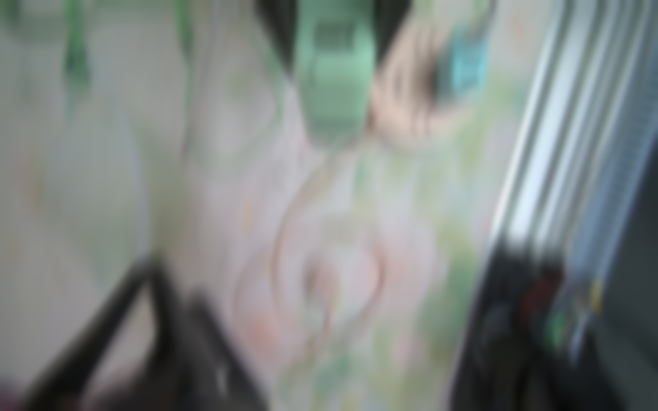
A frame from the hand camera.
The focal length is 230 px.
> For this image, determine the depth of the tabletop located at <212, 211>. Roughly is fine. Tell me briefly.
That's 28 centimetres.
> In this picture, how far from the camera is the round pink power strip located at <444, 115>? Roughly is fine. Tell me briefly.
22 centimetres.
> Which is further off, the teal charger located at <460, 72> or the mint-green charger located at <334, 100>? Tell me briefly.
The teal charger is further away.
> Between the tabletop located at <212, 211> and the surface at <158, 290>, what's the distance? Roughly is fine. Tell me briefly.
Close to 18 centimetres.
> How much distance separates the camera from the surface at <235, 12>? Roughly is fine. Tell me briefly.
About 25 centimetres from the camera.
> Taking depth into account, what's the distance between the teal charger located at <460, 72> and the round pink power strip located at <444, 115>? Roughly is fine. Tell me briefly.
It's about 5 centimetres.
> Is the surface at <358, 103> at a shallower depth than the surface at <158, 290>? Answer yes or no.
yes
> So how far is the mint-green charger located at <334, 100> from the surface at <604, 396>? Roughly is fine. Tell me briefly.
They're about 24 centimetres apart.
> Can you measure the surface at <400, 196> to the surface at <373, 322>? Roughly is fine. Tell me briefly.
The distance is about 14 centimetres.
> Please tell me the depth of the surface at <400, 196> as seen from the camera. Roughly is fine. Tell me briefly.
It's 26 centimetres away.
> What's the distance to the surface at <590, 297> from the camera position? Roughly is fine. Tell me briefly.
Its depth is about 25 centimetres.
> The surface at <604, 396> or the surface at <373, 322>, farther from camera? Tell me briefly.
Probably the surface at <373, 322>.
